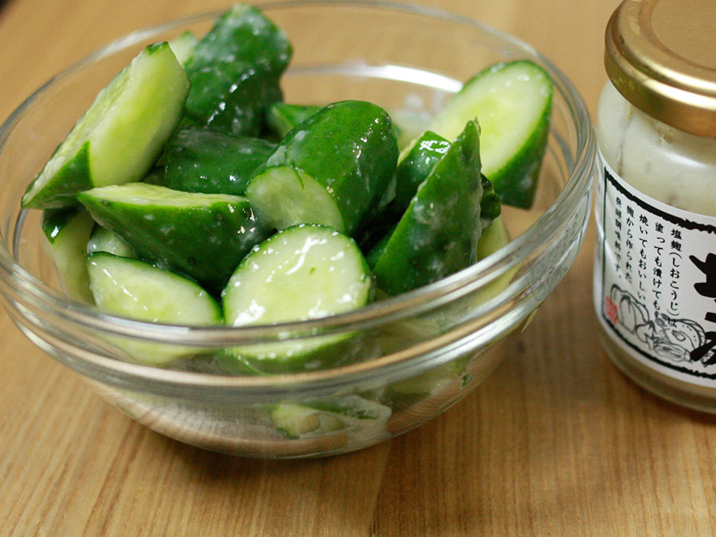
<question>how long is the thing, the sliced cucumber at pixel x=179, y=228</question>
<answer>I'd guess 0.043 m.</answer>
<question>Looking at this photo, what's the depth of the sliced cucumber at pixel x=179, y=228?</question>
<answer>Somewhere near 0.312 m.</answer>
